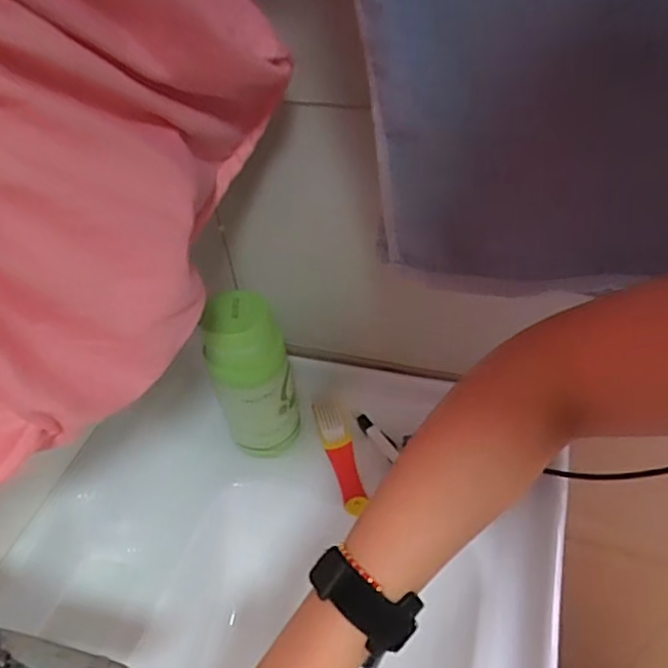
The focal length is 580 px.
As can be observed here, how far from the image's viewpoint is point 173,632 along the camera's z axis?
0.55 metres

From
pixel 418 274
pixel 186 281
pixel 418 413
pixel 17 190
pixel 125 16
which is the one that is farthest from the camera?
pixel 418 413

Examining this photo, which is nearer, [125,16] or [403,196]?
[125,16]

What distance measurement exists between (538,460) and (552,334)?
0.06m

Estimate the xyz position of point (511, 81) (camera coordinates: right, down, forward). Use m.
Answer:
(0.086, -0.122, 0.283)

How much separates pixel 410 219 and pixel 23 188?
8.86 inches

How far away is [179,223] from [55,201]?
8.0cm

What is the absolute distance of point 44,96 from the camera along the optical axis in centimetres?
27.8

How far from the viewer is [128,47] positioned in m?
0.31

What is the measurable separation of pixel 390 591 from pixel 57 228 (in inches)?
9.56

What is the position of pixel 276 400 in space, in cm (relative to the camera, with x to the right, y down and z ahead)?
(-5.8, 6.6, 58.6)

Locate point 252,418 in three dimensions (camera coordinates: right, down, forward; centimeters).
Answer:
(-8.3, 8.6, 59.6)

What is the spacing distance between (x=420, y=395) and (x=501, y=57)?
0.43 meters

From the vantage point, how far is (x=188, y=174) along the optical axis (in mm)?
375

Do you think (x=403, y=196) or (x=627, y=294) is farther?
(x=403, y=196)

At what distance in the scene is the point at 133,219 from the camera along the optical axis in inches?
12.58

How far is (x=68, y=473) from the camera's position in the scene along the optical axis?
1.896 feet

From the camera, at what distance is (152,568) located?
0.58 metres

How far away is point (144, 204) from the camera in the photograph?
0.33 metres

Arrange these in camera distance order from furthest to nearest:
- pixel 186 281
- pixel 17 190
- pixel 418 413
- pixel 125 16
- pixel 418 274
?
pixel 418 413 → pixel 418 274 → pixel 186 281 → pixel 125 16 → pixel 17 190

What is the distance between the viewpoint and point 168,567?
0.59m

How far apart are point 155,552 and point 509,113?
0.52 meters

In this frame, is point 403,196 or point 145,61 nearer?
point 145,61
